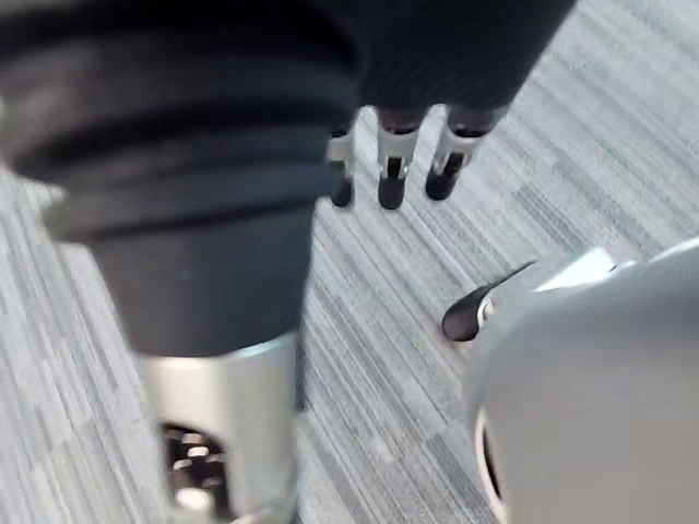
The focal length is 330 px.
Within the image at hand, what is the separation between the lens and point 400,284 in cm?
63.4

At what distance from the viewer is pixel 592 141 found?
0.56 meters

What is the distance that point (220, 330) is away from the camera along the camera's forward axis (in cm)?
5.7

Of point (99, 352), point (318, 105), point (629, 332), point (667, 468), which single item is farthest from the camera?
point (99, 352)

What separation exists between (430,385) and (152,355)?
0.58 meters

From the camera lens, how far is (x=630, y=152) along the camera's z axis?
0.54 meters

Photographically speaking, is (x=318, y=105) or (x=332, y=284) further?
(x=332, y=284)

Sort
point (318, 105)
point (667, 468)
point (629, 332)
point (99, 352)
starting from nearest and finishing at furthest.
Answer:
point (318, 105), point (667, 468), point (629, 332), point (99, 352)

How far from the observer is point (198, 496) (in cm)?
8.8

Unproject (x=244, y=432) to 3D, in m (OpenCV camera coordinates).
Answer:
(-0.025, 0.041, 0.085)

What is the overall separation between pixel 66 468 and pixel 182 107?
123.9 centimetres

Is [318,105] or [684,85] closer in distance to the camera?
[318,105]

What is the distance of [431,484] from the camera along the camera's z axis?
0.57m

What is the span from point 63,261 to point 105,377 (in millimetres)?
404

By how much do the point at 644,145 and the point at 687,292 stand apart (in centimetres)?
60.5

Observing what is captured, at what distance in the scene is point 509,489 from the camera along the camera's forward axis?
0.16 metres

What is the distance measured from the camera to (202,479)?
8.9 cm

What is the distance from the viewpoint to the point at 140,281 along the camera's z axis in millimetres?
71

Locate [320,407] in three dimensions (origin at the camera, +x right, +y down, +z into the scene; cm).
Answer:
(-4.1, 26.7, 65.5)

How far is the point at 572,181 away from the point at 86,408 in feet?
4.08

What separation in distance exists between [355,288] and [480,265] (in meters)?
0.24

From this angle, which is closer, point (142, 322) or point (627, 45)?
point (142, 322)

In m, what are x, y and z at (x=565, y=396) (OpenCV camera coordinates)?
(0.092, 0.050, 0.134)
